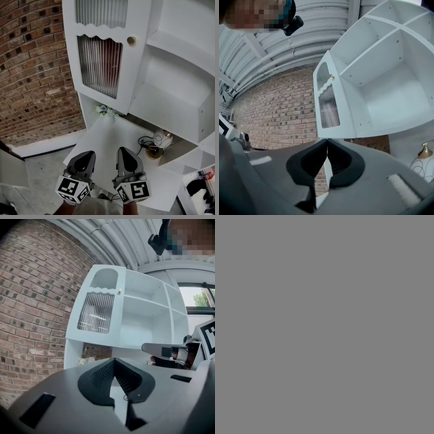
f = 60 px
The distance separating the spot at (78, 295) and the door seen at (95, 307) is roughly 0.15 meters.
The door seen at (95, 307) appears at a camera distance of 0.38 meters.
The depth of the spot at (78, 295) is 0.38 meters.
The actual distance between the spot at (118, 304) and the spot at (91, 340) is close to 0.24 meters.
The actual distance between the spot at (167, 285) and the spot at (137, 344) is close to 0.70 meters.
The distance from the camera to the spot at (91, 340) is 0.32 meters.
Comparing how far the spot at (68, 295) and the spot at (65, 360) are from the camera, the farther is the spot at (68, 295).
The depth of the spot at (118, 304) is 0.35 meters.
